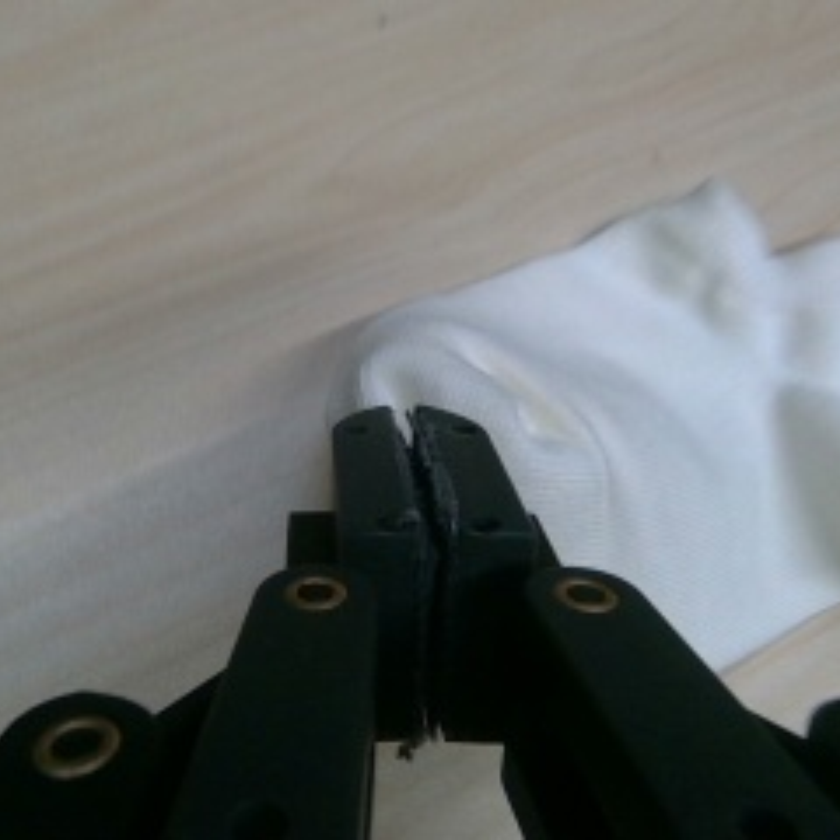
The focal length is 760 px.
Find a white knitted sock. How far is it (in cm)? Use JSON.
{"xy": [771, 418], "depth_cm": 13.8}
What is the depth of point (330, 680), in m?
0.06
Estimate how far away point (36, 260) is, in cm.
14.3
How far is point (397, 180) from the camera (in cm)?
15.8
